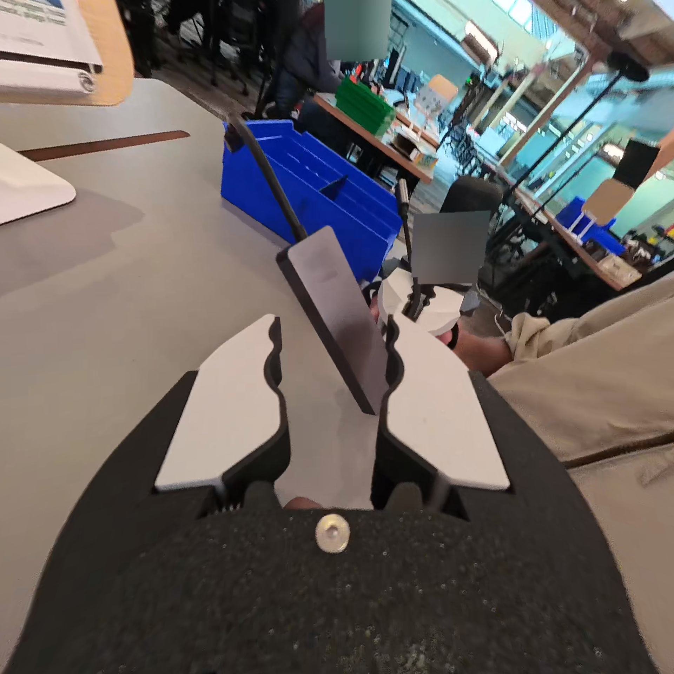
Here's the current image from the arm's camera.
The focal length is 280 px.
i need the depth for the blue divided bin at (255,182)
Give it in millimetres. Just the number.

419

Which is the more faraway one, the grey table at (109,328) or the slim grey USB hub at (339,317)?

grey table

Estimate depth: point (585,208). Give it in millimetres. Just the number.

2024

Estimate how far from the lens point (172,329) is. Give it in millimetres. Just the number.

281

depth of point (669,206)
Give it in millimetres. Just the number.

3575

